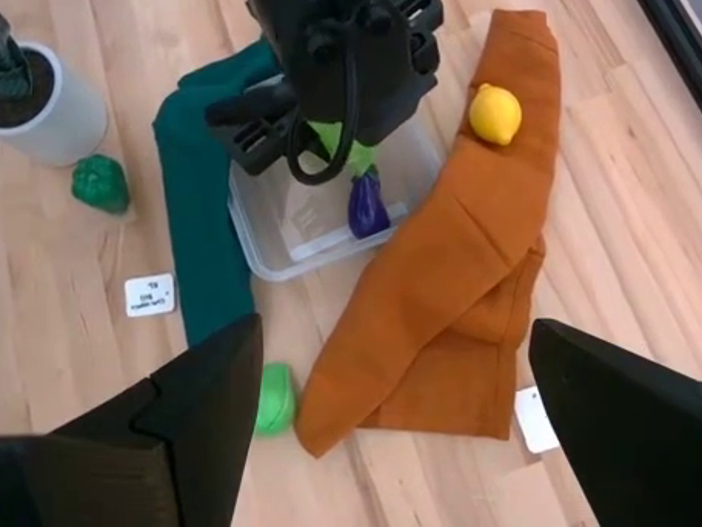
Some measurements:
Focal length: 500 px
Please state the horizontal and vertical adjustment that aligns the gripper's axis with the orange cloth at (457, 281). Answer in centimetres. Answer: right: 7.6 cm, down: 9.9 cm
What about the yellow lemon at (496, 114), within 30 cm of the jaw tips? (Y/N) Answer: N
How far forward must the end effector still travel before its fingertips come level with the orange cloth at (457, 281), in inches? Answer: ~10.2 in
